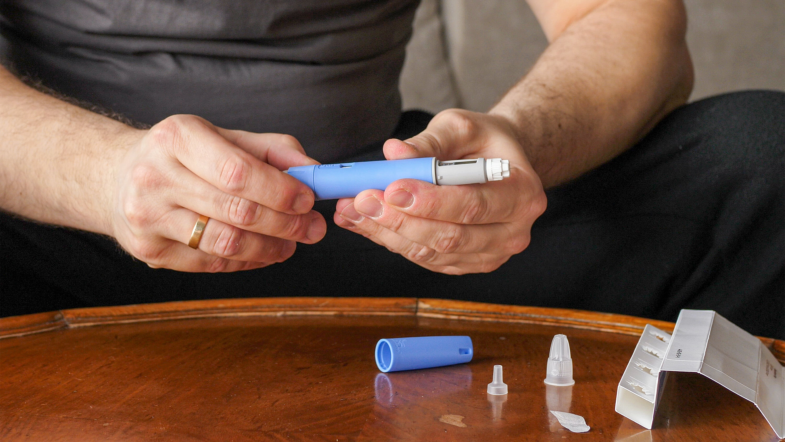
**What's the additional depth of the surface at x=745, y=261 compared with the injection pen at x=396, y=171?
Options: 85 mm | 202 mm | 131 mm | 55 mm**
202 mm

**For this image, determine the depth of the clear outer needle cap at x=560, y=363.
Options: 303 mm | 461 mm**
461 mm

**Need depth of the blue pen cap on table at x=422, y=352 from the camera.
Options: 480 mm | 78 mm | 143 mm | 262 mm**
480 mm

